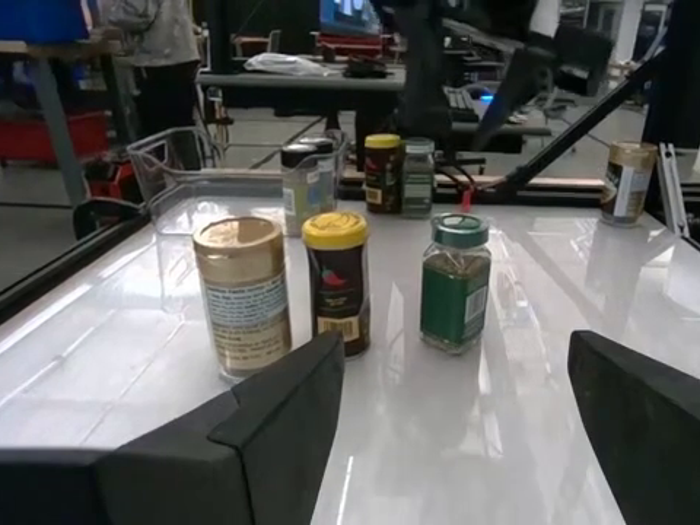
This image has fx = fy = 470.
Input: When the gripper slides sideways to push the yellow-lid jar located at (x=336, y=283), which side of the gripper leads, right or left, from the camera's view?
Output: Left
Input: Is the tan-lid jar located at (x=242, y=296) more or less of a hazard to an arm working on the right side of the view than to one on the left?
Output: Less
